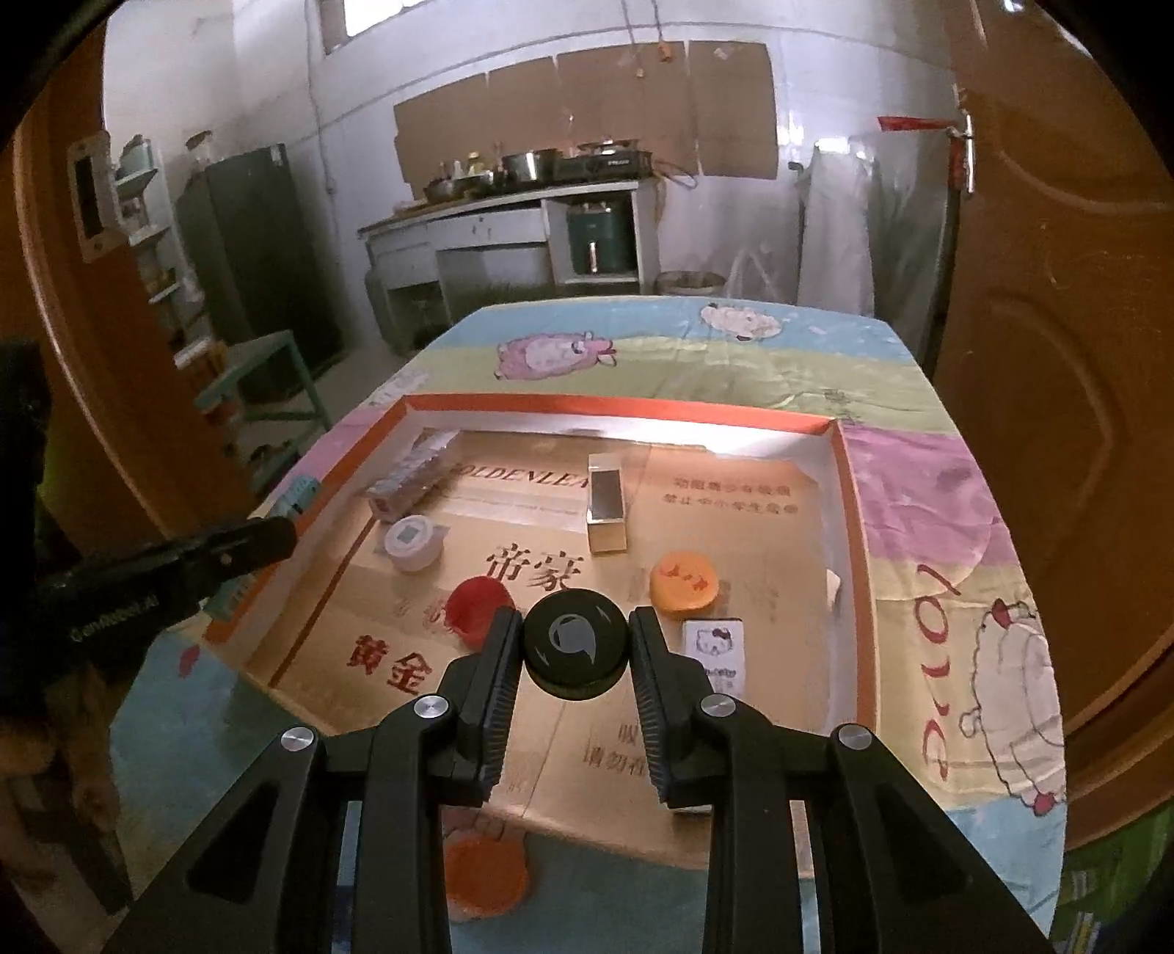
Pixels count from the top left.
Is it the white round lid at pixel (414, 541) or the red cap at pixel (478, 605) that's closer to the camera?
The nearer one is the red cap.
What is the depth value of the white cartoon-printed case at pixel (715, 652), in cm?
I'd estimate 16 cm.
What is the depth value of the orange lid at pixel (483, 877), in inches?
Maybe 4 in.
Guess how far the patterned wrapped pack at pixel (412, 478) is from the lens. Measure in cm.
That's 26 cm.
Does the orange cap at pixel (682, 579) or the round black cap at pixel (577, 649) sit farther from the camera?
I think the orange cap.
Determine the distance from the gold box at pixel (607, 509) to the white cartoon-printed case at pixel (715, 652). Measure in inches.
Around 3 in.
